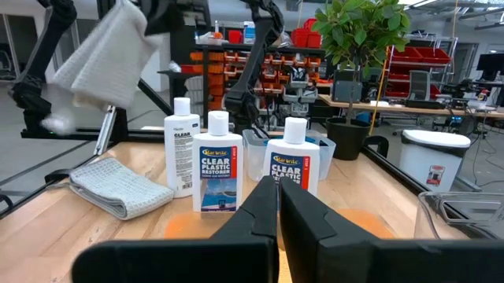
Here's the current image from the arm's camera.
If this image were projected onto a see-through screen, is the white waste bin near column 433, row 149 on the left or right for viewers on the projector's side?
right
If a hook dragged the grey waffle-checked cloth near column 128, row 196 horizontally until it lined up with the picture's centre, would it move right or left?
right
